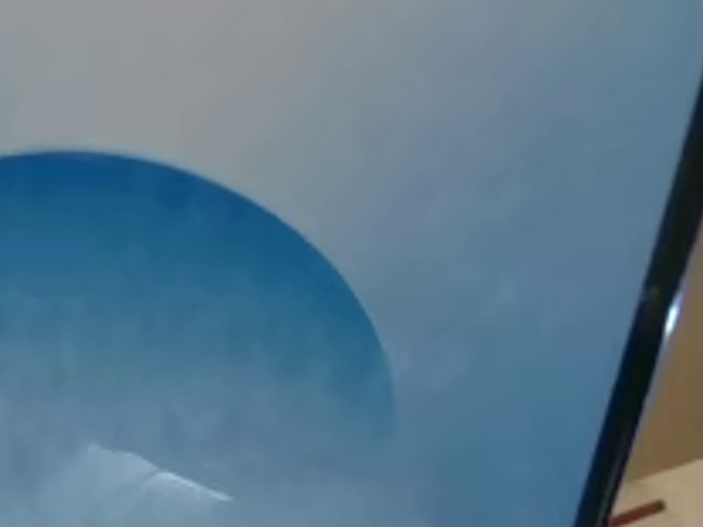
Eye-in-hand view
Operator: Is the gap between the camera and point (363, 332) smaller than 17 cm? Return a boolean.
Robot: true
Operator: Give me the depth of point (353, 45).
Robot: Its depth is about 7.1 cm.
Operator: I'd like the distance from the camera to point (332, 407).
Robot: It's about 8.2 cm away.
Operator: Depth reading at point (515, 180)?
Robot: It's roughly 7.7 cm from the lens.
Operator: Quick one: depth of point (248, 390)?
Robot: Maybe 8.1 cm.
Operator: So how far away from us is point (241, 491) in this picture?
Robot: 8.4 cm or so.
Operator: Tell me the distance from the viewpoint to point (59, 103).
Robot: Point (59, 103) sits about 6.9 cm away.
